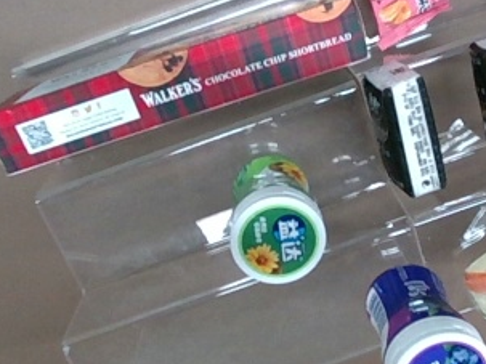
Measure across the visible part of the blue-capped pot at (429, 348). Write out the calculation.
Actual size ≈ 4.7 cm
Edge pixels: (383, 363), (461, 317)
Size in pixels = √((461 - 383)² + (363 - 317)²) = 91 px
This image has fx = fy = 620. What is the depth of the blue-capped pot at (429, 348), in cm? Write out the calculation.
Distance = focal length × actual size / size in pixels = 620 × 4.7 / 91 = 32.0 cm
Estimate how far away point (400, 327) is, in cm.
32.6
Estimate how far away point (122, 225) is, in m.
0.485
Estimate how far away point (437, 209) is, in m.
0.373
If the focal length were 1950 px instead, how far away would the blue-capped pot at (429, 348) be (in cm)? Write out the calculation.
Distance = focal length × actual size / size in pixels = 1950 × 4.7 / 91 = 100.7 cm
